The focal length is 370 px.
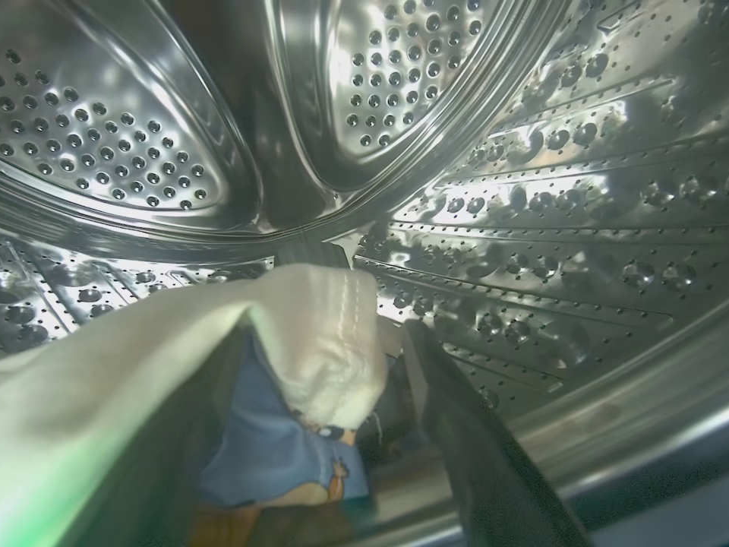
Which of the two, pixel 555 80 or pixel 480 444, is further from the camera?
pixel 555 80

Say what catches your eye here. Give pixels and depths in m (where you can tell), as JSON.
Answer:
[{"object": "steel drum", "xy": [568, 213], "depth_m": 0.246}, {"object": "cream-and-blue garment", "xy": [302, 358]}]

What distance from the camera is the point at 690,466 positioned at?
0.083 m

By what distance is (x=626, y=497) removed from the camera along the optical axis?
0.285 ft

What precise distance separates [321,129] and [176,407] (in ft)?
0.869

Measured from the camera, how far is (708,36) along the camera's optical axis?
195 mm

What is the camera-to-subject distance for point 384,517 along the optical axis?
103mm

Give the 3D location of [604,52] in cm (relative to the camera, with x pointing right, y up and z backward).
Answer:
(15.4, 14.3, -25.1)

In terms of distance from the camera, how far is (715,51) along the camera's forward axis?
0.630ft

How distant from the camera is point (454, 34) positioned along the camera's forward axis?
11.22 inches

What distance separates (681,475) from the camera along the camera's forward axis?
0.273 ft

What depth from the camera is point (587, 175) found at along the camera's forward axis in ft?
0.798

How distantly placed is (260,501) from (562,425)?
0.293ft

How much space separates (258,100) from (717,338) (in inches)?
10.70

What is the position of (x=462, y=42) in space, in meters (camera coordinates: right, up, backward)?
(0.074, 0.174, -0.289)

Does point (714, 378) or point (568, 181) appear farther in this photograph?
point (568, 181)

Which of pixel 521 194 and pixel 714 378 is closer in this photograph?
pixel 714 378

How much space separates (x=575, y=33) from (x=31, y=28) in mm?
359
